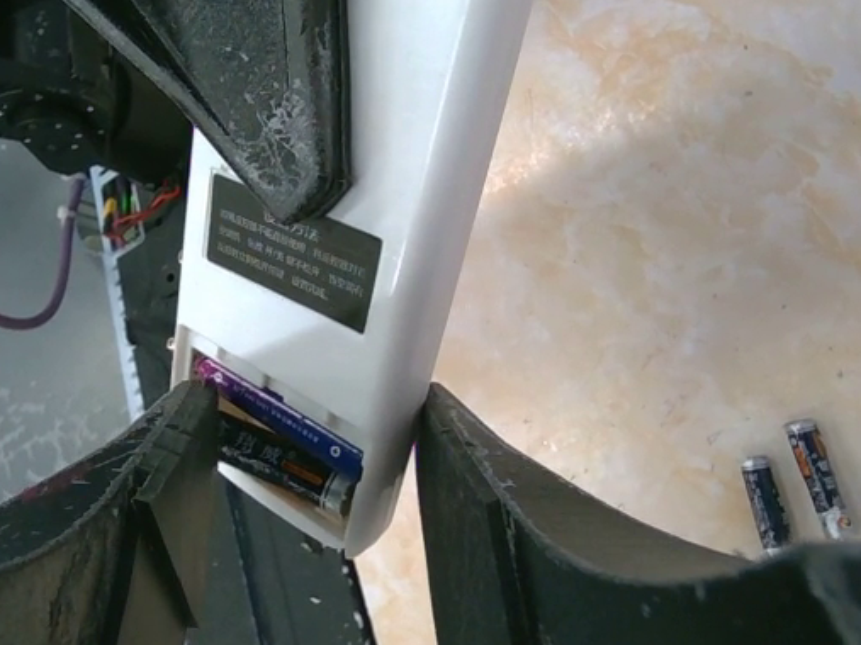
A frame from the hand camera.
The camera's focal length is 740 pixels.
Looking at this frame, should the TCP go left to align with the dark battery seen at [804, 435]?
nope
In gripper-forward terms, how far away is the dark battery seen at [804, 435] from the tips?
5.1 centimeters
